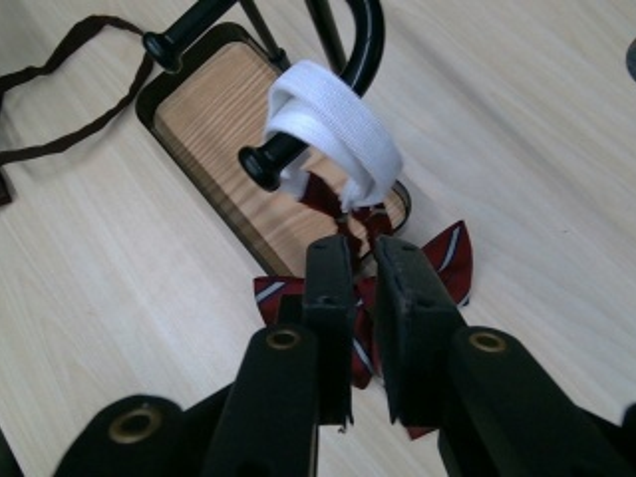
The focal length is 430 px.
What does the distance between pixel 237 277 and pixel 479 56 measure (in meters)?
0.230

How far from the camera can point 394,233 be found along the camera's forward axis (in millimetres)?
286

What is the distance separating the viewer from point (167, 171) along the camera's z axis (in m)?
0.326

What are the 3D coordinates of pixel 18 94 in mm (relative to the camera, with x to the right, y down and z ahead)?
(-255, -123, 365)

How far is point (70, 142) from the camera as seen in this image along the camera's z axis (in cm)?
33.0

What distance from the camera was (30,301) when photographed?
1.073 feet

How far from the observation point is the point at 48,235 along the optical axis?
0.335 metres

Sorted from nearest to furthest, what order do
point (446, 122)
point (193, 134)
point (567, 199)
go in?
point (567, 199)
point (446, 122)
point (193, 134)

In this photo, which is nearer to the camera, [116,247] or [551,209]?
[551,209]

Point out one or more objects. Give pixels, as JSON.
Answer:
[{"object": "red striped bow tie", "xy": [448, 255]}, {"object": "white elastic band", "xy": [334, 114]}]

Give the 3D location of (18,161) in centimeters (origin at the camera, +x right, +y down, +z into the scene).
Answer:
(-24.6, -6.3, 35.3)

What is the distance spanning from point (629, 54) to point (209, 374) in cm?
35.5

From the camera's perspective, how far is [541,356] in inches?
10.33

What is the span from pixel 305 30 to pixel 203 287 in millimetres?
207

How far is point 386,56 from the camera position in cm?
31.4

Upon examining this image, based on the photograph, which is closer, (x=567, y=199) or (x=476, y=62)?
(x=567, y=199)

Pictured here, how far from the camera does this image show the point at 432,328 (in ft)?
0.237

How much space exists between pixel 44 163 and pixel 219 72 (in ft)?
0.533
